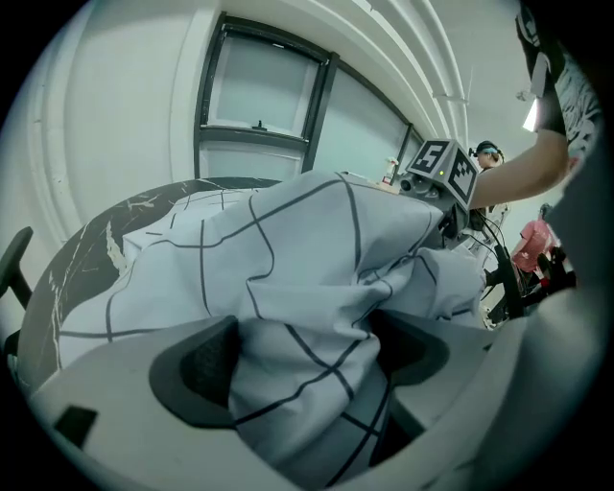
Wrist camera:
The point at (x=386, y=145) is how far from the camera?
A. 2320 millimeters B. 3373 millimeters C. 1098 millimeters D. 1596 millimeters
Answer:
D
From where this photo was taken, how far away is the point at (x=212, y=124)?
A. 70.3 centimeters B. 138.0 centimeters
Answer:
A
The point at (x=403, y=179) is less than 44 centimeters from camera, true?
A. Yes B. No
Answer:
A
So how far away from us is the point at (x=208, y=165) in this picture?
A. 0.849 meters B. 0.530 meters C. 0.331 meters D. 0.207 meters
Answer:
A
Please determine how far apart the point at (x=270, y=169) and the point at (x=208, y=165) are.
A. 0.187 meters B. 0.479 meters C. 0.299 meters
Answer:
B
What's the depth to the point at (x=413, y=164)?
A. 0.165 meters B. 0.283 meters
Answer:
A
